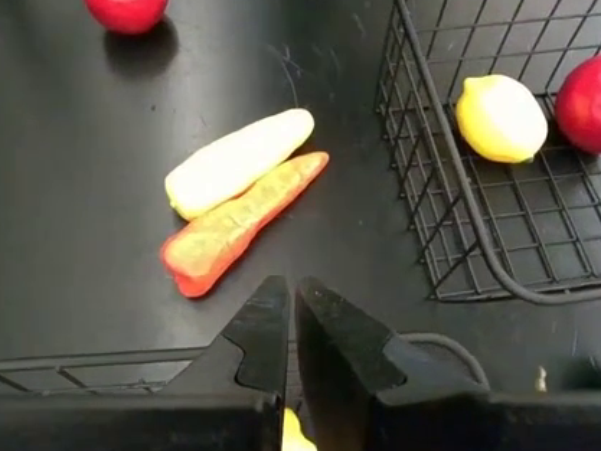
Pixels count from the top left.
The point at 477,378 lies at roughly 18.4 centimeters from the camera.
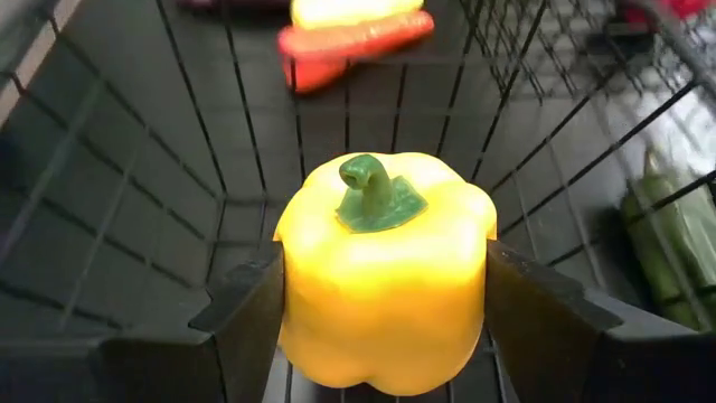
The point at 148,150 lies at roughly 24.7 centimeters from the camera.
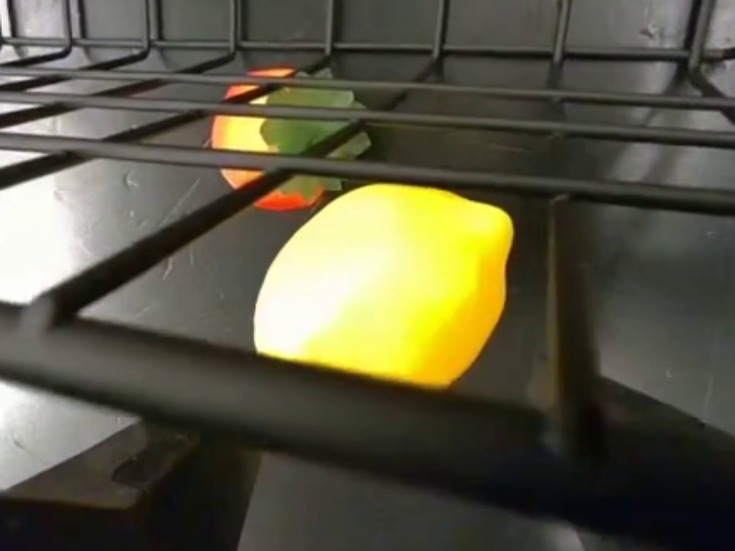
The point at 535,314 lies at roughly 14.6 centimeters from the camera.
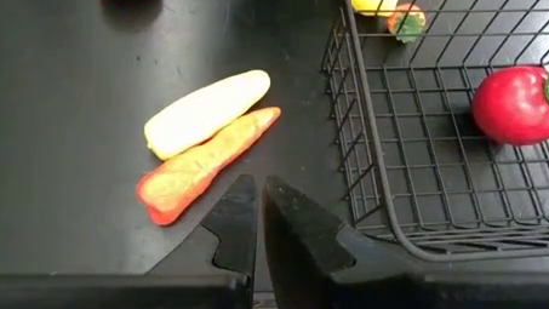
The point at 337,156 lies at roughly 36.2 centimeters from the camera.
